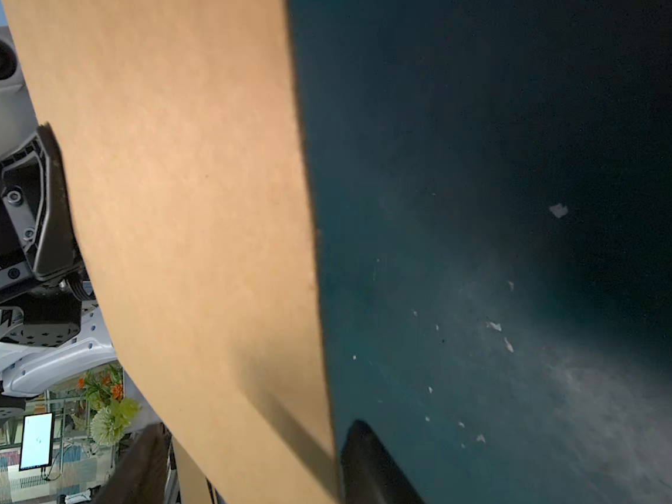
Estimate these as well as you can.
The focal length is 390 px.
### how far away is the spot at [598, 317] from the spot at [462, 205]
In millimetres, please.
~78 mm

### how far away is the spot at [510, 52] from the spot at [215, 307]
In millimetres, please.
~194 mm

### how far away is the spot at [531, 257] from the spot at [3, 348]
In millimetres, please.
~442 mm

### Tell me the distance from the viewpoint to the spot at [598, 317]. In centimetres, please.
~18.5 cm

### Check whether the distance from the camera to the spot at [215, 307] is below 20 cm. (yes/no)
Yes

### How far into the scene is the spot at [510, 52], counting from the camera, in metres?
~0.213 m

